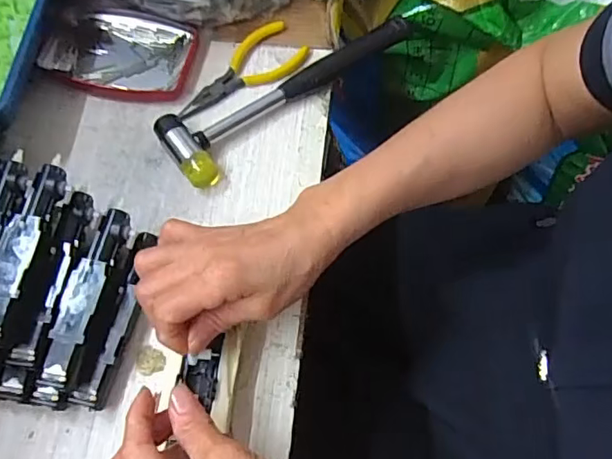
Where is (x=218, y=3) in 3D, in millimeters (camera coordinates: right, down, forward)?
(-72, -187, 445)

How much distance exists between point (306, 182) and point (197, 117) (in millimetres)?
105

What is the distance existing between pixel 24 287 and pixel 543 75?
1.156ft

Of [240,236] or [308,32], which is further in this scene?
[308,32]

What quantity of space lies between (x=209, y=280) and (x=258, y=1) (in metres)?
0.282

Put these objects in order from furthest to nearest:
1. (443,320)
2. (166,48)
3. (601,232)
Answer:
1. (166,48)
2. (443,320)
3. (601,232)

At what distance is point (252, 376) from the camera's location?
361 mm

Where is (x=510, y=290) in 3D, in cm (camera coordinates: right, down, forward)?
(12.4, 3.7, 32.5)

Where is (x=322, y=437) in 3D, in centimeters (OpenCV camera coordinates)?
(1.5, 18.8, 48.3)

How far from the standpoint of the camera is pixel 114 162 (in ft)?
1.399

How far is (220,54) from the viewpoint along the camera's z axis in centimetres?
47.0

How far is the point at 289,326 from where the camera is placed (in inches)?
14.57

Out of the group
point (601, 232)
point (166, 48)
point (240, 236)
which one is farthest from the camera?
point (166, 48)

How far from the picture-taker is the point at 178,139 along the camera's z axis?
1.335ft

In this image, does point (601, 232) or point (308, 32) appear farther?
point (308, 32)

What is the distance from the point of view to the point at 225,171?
42.1cm

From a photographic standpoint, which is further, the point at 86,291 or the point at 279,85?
the point at 279,85

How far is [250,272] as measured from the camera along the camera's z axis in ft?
0.975

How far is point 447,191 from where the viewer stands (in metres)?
0.362

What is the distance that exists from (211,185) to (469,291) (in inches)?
8.32

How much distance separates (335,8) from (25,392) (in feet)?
1.244

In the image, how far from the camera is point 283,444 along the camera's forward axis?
0.341 meters

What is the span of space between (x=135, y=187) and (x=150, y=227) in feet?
0.114
